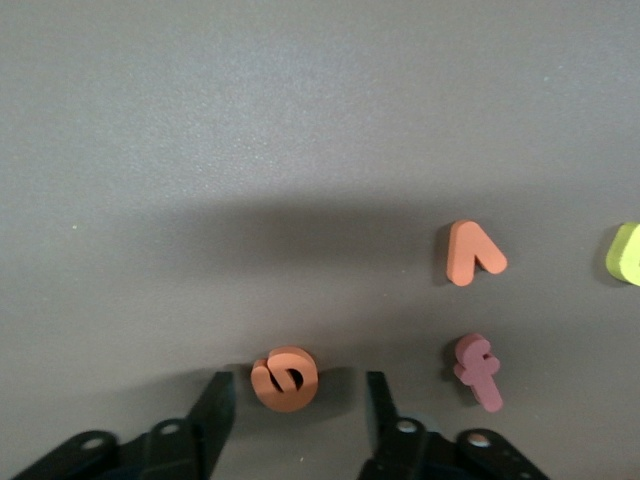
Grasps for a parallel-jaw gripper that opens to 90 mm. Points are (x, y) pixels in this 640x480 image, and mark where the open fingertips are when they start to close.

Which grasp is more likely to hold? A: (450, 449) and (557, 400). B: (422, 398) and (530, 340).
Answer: B

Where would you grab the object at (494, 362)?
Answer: [[438, 397], [518, 346]]

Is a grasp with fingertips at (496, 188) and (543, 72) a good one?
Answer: No

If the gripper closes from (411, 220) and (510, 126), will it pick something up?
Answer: No

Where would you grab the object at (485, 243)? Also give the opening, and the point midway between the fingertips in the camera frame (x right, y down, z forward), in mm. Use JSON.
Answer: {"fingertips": [[440, 306], [491, 201]], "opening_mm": 47, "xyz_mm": [57, 4, 156]}

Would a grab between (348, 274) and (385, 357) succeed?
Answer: No

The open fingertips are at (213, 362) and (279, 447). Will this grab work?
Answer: No

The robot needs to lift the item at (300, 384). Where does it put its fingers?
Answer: [[224, 374], [344, 378]]

